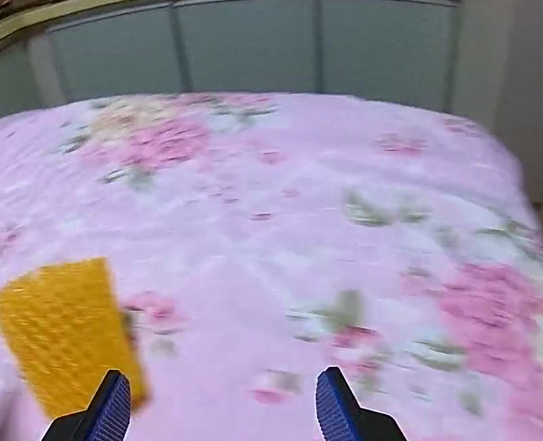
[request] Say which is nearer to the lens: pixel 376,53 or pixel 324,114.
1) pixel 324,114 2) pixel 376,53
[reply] 1
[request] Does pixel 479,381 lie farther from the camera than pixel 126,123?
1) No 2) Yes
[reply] 1
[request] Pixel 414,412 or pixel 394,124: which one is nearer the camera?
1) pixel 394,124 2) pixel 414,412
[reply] 2
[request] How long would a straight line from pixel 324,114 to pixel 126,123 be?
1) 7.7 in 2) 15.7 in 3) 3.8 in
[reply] 1
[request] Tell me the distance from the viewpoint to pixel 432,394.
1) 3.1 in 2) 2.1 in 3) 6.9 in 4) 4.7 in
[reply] 3
